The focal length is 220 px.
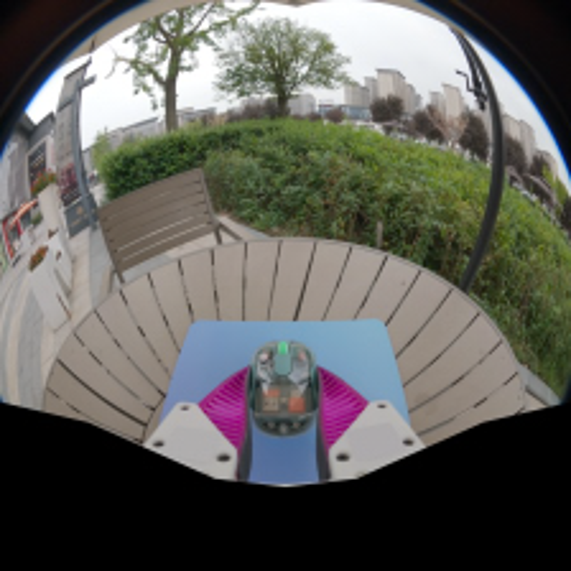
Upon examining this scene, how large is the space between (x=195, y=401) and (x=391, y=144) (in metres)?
2.766

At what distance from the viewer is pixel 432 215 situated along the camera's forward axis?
1.078 metres

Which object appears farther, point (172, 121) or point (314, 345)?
point (172, 121)

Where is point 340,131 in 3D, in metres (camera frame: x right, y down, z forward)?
(0.674, -1.900, 2.219)

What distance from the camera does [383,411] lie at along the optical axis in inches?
3.39

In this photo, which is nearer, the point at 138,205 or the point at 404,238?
the point at 138,205

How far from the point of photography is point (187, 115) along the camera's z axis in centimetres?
324.4

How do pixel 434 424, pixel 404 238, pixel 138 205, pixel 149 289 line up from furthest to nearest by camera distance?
1. pixel 404 238
2. pixel 138 205
3. pixel 149 289
4. pixel 434 424

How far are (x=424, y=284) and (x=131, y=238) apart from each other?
3.030 feet

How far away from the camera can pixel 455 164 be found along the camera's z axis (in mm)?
1669

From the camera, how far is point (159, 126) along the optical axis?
3.073 m

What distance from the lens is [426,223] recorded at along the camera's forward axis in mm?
1093

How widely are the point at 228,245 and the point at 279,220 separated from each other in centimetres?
170.3

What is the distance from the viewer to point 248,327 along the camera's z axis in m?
0.274

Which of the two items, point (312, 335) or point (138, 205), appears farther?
point (138, 205)

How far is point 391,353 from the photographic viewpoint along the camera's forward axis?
0.756ft

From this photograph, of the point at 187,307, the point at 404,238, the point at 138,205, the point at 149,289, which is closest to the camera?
the point at 187,307

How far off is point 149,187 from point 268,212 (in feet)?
4.947

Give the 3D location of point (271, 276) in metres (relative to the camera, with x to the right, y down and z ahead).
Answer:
(-0.023, -0.013, 0.356)

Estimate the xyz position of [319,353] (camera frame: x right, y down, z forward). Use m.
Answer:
(0.038, 0.077, 0.241)

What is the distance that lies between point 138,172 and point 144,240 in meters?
2.437

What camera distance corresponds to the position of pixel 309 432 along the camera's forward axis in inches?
6.80

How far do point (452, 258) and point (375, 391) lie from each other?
1356 mm
